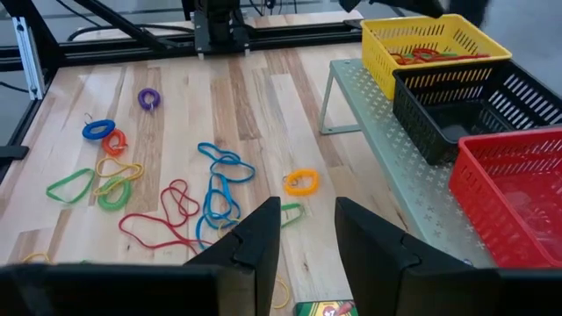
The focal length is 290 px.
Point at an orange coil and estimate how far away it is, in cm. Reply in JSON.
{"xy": [114, 150], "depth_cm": 47.2}
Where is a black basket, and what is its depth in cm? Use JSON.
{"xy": [471, 99], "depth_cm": 36.3}
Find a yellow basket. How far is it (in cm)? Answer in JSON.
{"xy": [445, 34], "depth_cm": 41.1}
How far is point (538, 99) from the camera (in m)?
0.307
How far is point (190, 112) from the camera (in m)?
0.543
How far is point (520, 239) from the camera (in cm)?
19.7
